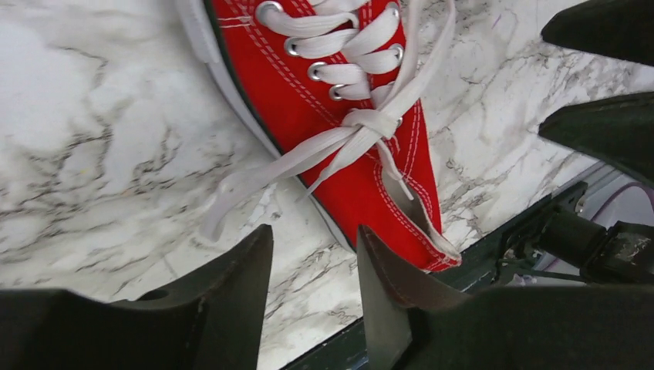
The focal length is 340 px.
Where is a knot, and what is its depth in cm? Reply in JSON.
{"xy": [371, 119], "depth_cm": 14.6}
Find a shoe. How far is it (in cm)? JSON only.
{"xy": [309, 59], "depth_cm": 14.1}
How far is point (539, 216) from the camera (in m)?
0.44
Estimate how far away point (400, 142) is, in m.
0.17
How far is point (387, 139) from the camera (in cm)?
16.1
